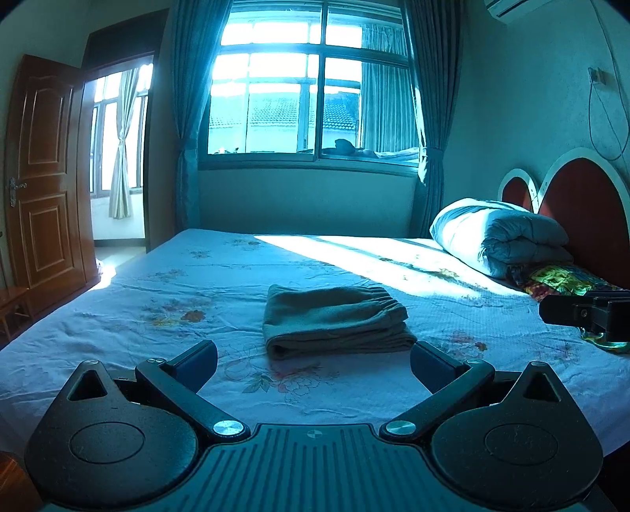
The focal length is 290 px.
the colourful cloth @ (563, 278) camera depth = 766 mm
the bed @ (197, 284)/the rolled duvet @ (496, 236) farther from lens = the rolled duvet
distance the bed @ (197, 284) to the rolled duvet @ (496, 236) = 1067 mm
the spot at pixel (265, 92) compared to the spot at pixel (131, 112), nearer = the spot at pixel (265, 92)
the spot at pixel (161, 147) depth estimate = 1727 mm
